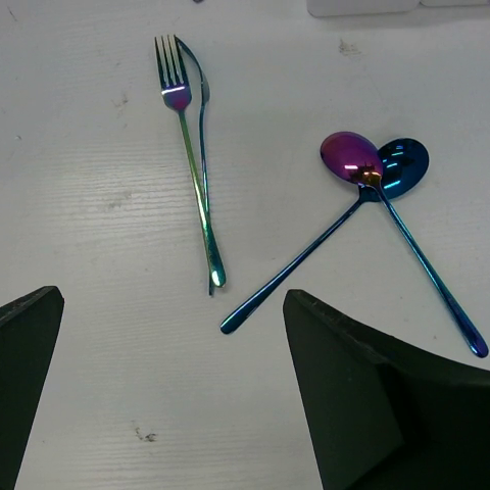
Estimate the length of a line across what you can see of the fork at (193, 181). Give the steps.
Actual size ~ 21.5 cm
Endpoints: (165, 37), (214, 285)
Size in pixels = sqrt((214 - 165)**2 + (285 - 37)**2) = 253 px
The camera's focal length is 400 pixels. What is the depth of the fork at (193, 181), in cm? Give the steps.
Depth = focal length * actual size / size in pixels = 400 * 21.5 / 253 = 34.0 cm
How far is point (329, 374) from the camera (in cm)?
10.4
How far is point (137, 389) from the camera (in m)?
0.313
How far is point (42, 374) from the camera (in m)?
0.133
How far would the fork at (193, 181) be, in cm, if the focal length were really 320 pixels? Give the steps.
Depth = focal length * actual size / size in pixels = 320 * 21.5 / 253 = 27.2 cm
